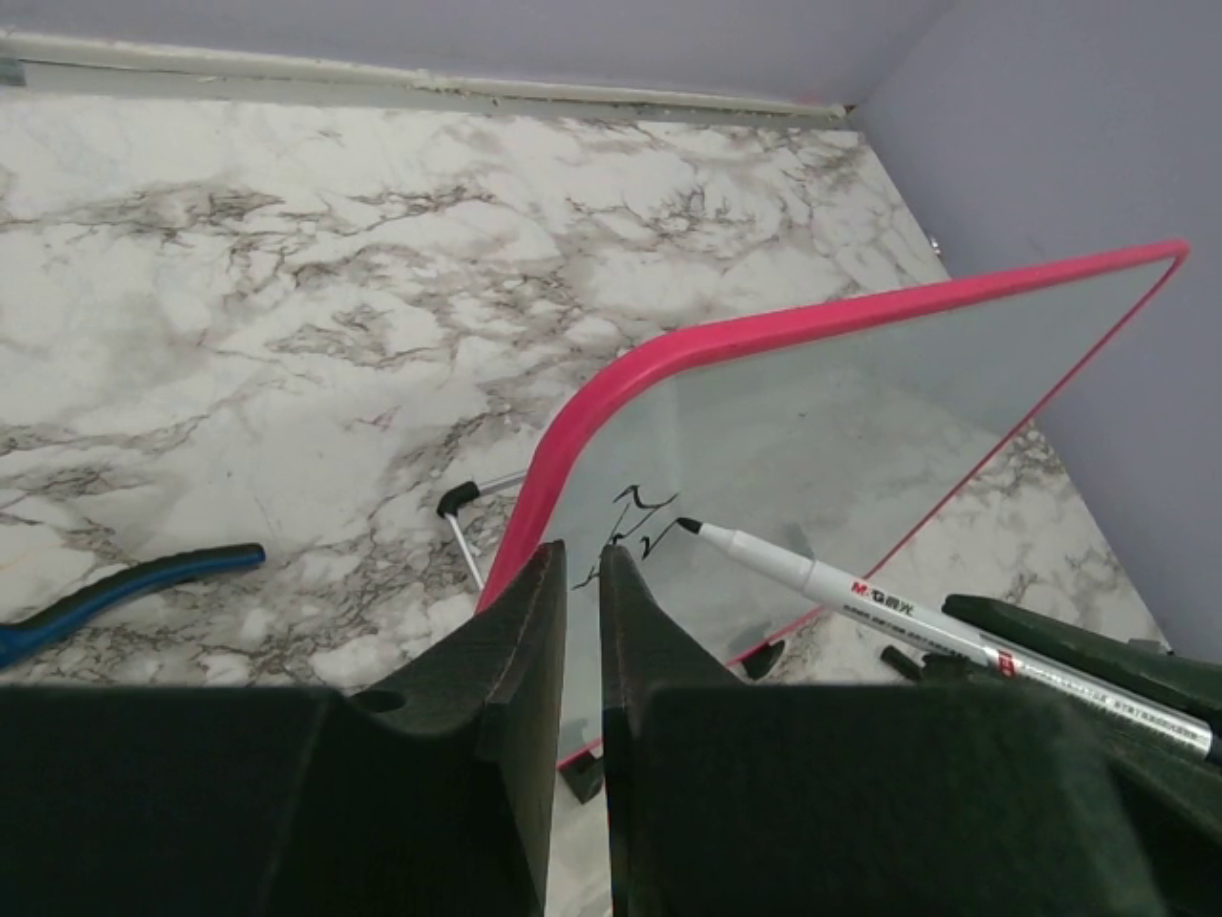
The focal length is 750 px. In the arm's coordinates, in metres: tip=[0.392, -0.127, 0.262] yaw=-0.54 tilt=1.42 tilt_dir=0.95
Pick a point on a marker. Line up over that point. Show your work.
Marker: at (871, 606)
Going straight down, the gripper lands at: (342, 748)
Error right in the picture ≈ 0.077 m
Error up in the picture ≈ 0.003 m
Picture right, in the arm's axes = (cos(yaw), sin(yaw)) = (cos(-0.54), sin(-0.54)) = (0.858, -0.514)
Picture up, in the arm's axes = (-sin(yaw), cos(yaw)) = (0.514, 0.858)
Move = error right × picture right + error up × picture up = 0.077 × (0.858, -0.514) + 0.003 × (0.514, 0.858) = (0.068, -0.037) m
New position = tip + move = (0.392, -0.127) + (0.068, -0.037) = (0.460, -0.164) m
Distance to move = √(0.068² + (-0.037)²) = 0.077 m
Lined up already (within 0.02 m)? 0.077 ≥ 0.02, so no
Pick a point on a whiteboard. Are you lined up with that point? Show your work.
Whiteboard: at (821, 444)
Going straight down, the gripper lands at: (342, 748)
Error right in the picture ≈ 0.078 m
Error up in the picture ≈ 0.053 m
Picture right, in the arm's axes = (cos(yaw), sin(yaw)) = (cos(-0.54), sin(-0.54)) = (0.858, -0.514)
Picture up, in the arm's axes = (-sin(yaw), cos(yaw)) = (0.514, 0.858)
Move = error right × picture right + error up × picture up = 0.078 × (0.858, -0.514) + 0.053 × (0.514, 0.858) = (0.094, 0.005) m
New position = tip + move = (0.392, -0.127) + (0.094, 0.005) = (0.486, -0.122) m
Distance to move = √(0.094² + 0.005²) = 0.094 m
Lined up (within 0.02 m)? 0.094 ≥ 0.02, so no
